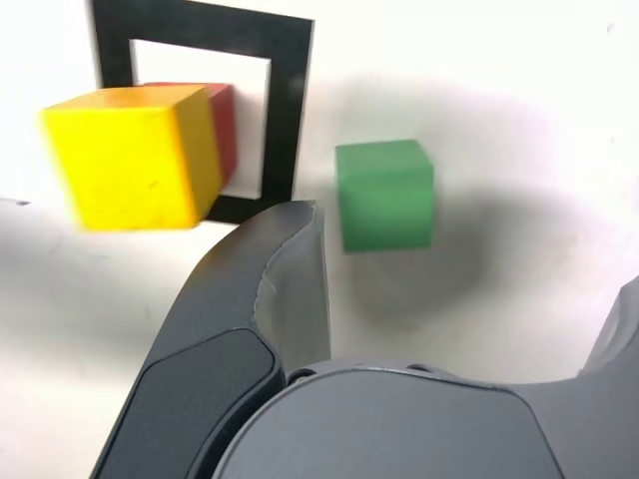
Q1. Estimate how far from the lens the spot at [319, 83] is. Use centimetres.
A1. 17.9 centimetres

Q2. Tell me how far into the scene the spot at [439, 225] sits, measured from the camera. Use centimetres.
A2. 21.4 centimetres

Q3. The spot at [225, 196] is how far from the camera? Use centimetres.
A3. 21.0 centimetres

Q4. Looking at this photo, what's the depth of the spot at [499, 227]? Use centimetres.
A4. 21.3 centimetres

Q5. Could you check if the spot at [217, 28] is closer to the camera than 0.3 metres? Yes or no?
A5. Yes

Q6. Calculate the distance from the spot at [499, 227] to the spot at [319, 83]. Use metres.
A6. 0.123 metres

